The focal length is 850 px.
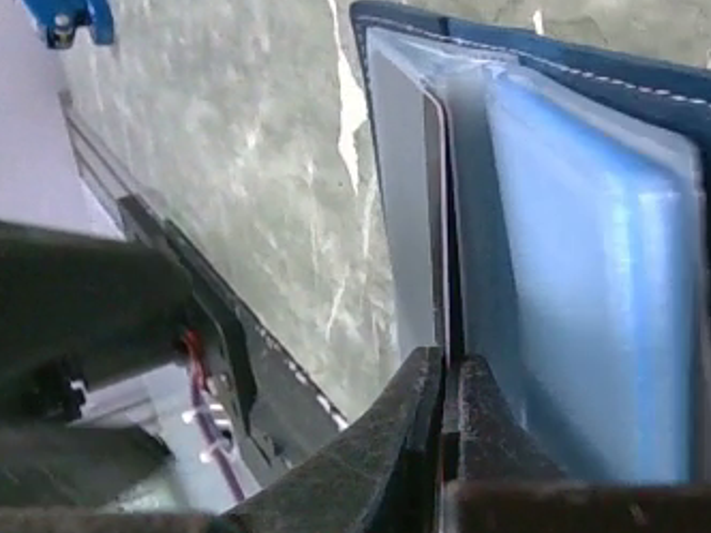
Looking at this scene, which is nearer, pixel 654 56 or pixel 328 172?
pixel 654 56

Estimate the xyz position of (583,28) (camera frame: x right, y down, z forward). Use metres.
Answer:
(0.037, -0.039, 0.134)

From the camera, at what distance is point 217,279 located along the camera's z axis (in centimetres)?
42.6

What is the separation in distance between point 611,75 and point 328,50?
124mm

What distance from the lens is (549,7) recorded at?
140mm

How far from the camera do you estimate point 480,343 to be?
13.7 centimetres

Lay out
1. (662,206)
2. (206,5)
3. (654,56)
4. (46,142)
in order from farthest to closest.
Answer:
1. (46,142)
2. (206,5)
3. (654,56)
4. (662,206)

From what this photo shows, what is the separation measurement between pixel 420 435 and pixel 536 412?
0.02 metres

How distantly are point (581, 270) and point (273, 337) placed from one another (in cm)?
28.5

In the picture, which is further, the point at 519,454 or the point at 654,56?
the point at 654,56

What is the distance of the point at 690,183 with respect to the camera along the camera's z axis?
80 millimetres

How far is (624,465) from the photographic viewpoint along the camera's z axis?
0.320 feet

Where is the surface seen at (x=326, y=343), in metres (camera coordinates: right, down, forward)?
(-0.010, 0.028, 0.308)

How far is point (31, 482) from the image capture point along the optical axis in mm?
164

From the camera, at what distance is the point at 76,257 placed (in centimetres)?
20.3

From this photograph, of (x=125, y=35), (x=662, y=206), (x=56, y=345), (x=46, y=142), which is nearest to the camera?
(x=662, y=206)

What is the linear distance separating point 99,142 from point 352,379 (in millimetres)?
403

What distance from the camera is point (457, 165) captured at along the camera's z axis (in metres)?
0.12

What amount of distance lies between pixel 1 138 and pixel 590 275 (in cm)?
69.1

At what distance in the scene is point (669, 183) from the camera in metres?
0.08

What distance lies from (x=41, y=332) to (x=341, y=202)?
0.287 feet

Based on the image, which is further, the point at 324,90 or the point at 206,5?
the point at 206,5

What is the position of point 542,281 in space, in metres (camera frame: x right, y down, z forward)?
(0.024, 0.002, 0.108)
